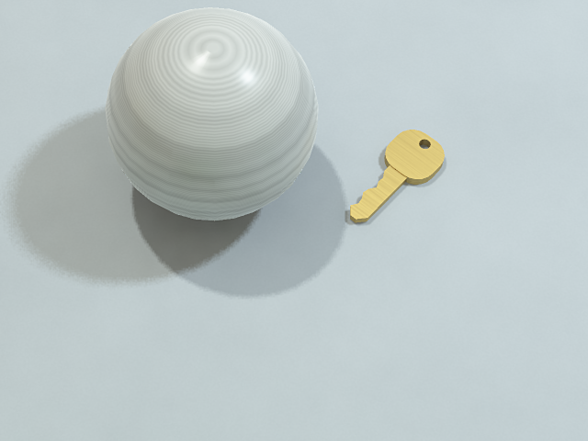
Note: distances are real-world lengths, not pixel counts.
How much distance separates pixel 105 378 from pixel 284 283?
6.5 centimetres

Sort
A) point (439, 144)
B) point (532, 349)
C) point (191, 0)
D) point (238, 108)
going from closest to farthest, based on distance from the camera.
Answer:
point (238, 108), point (532, 349), point (439, 144), point (191, 0)

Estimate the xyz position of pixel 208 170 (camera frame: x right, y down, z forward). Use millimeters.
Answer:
(-25, -15, 394)

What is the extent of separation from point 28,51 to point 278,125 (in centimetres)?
12.1

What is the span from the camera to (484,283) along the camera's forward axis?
0.434 metres

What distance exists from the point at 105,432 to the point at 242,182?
0.280ft

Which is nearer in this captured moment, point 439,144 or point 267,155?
point 267,155

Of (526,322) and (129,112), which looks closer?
(129,112)

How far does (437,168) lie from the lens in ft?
1.482

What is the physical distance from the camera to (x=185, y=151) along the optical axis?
39.1cm

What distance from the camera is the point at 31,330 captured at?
416 mm

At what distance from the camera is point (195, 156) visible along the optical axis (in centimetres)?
39.1

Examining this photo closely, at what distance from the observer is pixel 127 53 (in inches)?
16.07

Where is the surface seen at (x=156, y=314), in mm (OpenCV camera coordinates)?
(-43, 30, 421)

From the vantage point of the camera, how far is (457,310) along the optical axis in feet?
1.404

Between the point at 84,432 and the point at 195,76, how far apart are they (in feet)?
0.364

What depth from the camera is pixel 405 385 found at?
414 mm
